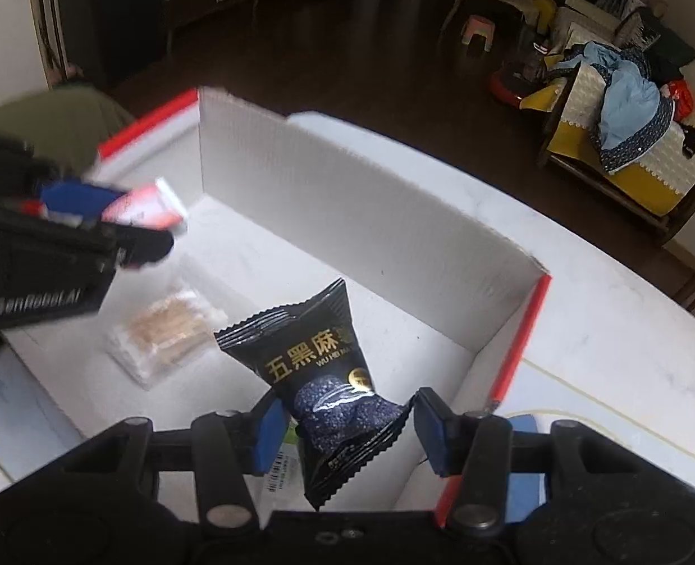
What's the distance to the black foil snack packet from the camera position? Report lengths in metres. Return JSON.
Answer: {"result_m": 0.13}
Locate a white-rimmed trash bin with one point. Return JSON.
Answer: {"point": null}
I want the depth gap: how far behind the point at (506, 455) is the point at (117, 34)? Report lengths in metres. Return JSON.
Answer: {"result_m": 1.41}
